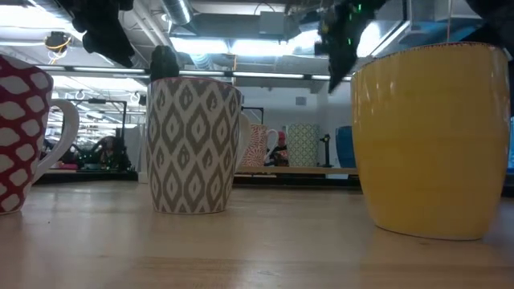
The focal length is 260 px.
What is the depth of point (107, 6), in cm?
40.3
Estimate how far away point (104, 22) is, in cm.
41.9
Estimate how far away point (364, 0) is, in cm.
63.8
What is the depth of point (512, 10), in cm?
43.2
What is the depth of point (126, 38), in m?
0.43
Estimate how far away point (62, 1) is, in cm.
41.6
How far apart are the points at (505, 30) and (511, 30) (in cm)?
0.9
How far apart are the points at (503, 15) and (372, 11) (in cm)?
27.7
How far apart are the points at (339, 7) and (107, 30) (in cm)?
55.3
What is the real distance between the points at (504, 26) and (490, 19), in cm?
2.7
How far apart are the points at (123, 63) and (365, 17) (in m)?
0.57
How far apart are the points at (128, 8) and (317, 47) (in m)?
0.44
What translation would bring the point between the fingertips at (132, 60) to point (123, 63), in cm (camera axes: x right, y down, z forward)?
-2.3, 0.0, 1.4
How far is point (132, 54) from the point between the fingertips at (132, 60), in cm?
2.7
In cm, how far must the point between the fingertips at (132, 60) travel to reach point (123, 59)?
2.8
